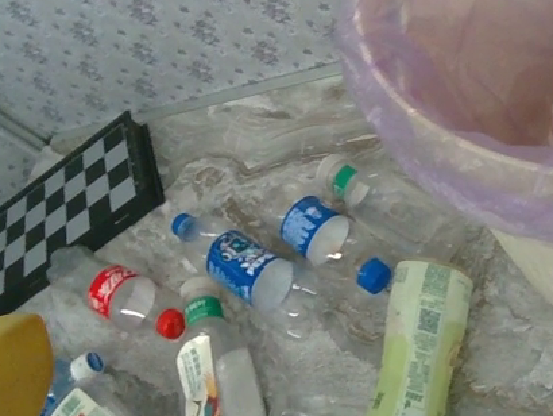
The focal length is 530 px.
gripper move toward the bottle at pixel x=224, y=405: Left by 6.9 cm; down by 32.8 cm; forward by 23.9 cm
